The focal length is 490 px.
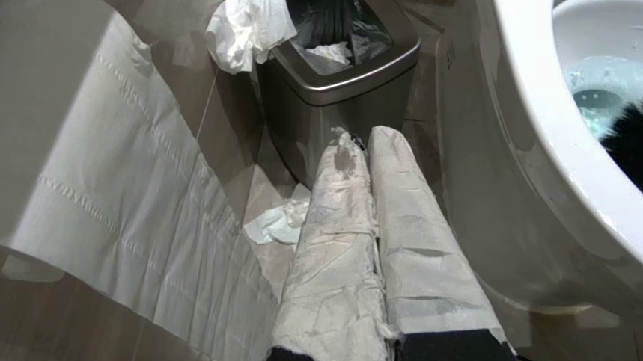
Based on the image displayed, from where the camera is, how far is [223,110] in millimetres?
643

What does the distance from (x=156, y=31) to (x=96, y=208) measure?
279 mm

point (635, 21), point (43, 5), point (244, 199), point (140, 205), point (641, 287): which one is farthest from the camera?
point (244, 199)

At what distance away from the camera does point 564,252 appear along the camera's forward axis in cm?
41.7

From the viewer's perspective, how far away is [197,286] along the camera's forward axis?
0.299 meters

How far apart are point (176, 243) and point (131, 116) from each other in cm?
8.2

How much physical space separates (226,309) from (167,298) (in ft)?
0.354

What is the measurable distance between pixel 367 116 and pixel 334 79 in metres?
0.082

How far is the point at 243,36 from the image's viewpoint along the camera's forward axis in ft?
1.916

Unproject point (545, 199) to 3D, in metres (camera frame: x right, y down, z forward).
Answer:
(0.182, 0.016, 0.394)

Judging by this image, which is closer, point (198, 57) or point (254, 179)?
point (198, 57)

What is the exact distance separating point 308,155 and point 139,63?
479 millimetres

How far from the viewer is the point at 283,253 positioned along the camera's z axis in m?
0.773

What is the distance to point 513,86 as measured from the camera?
413 millimetres

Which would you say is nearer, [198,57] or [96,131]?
[96,131]

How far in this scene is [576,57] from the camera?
58.7cm

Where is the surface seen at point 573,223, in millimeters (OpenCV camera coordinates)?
(194, 33, 373)

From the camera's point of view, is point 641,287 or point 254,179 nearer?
point 641,287

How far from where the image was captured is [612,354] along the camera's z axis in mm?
687

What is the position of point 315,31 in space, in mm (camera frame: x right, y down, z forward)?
(-8, -225, 729)

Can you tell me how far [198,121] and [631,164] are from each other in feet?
1.643

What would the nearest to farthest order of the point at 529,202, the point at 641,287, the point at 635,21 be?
the point at 641,287 < the point at 529,202 < the point at 635,21

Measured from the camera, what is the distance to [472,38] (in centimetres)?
51.6
